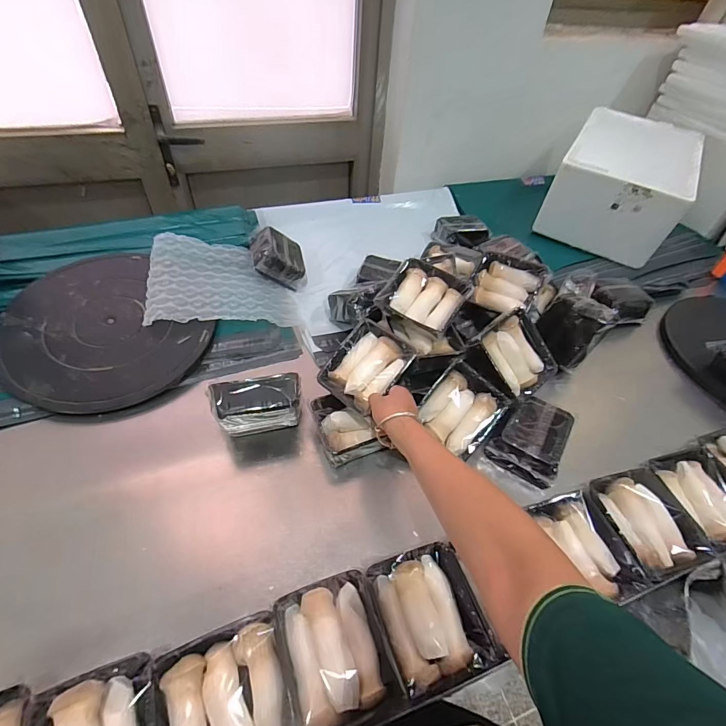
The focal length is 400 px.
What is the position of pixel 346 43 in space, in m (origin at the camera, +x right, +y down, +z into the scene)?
(-0.047, -0.892, 1.111)

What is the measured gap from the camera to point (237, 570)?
563mm

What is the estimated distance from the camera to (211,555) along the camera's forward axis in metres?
0.572

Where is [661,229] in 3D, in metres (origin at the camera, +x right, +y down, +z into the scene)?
(0.783, -0.352, 1.045)

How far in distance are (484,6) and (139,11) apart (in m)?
0.856

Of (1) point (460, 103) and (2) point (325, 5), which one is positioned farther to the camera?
(1) point (460, 103)

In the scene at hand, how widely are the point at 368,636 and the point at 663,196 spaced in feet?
3.805

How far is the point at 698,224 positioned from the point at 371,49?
1173 mm

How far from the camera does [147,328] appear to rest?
30.91 inches

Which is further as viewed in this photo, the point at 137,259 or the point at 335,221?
the point at 335,221

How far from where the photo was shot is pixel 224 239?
999 millimetres

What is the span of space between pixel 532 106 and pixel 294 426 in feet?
4.241

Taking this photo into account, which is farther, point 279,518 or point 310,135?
point 310,135

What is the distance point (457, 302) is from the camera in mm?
732

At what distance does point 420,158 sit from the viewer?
1275mm

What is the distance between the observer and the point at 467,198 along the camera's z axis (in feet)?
4.281

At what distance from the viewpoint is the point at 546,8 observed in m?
1.076

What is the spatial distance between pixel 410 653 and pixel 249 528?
28.0 centimetres

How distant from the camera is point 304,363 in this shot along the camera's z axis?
2.716 feet

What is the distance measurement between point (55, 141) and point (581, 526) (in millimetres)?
1464

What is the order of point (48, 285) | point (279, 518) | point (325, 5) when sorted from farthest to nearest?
point (325, 5) → point (48, 285) → point (279, 518)

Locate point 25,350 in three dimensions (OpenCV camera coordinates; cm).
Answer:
(-61.9, -2.2, 72.9)

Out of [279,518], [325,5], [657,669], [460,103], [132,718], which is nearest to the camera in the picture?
[657,669]
